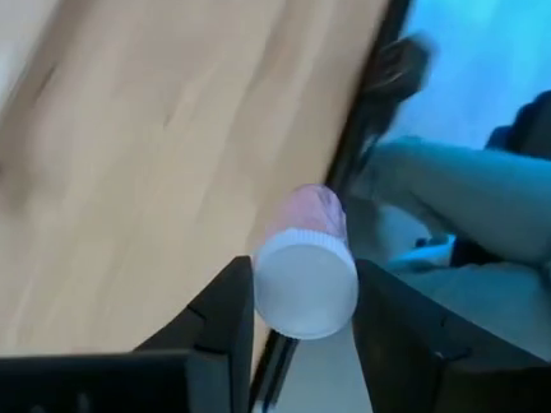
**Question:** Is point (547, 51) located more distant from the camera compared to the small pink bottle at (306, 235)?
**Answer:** yes

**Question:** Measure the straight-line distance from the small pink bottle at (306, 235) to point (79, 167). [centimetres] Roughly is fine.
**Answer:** 26

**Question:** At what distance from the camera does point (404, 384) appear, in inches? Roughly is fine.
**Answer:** 3

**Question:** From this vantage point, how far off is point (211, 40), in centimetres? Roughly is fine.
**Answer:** 34

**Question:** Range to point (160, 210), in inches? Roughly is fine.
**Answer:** 13

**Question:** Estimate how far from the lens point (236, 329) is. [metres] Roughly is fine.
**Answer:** 0.07

